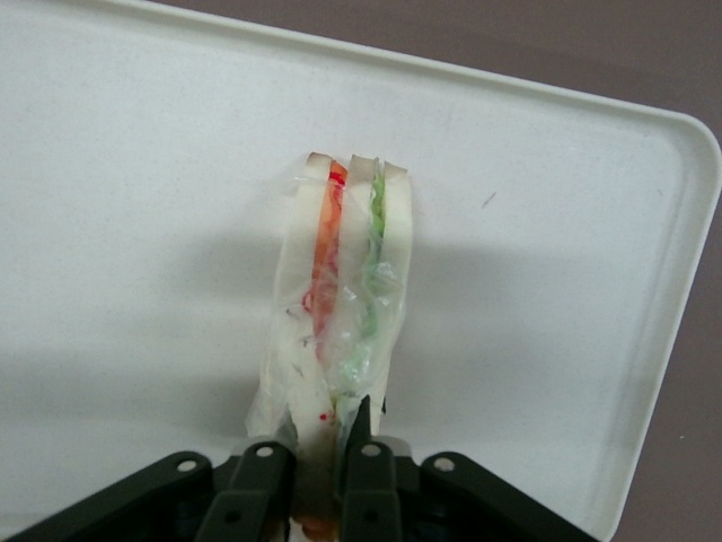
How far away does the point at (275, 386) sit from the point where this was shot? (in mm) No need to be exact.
About 135 mm.

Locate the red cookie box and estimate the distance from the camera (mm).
Not in the image.

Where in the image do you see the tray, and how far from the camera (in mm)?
(135, 169), 193 mm

